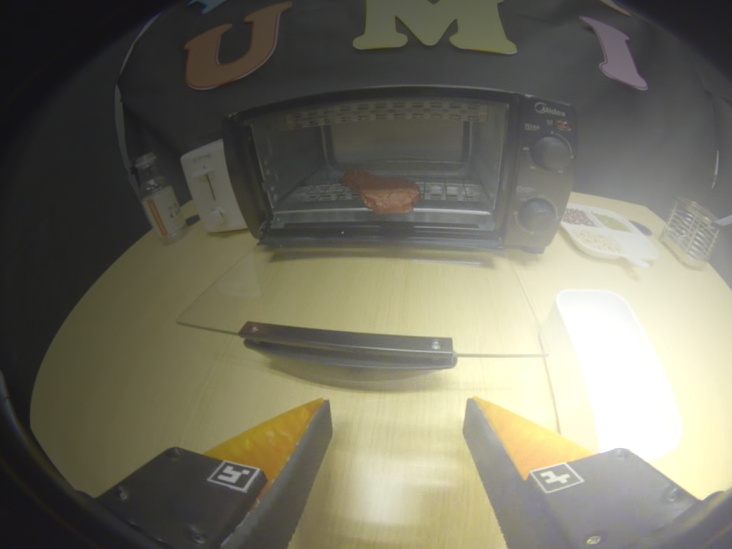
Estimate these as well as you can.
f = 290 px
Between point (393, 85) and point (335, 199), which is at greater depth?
point (335, 199)
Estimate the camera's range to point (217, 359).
21.2 cm
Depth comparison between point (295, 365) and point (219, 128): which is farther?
point (219, 128)
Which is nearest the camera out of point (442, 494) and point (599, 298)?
point (442, 494)
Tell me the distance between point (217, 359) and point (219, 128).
65.5 cm
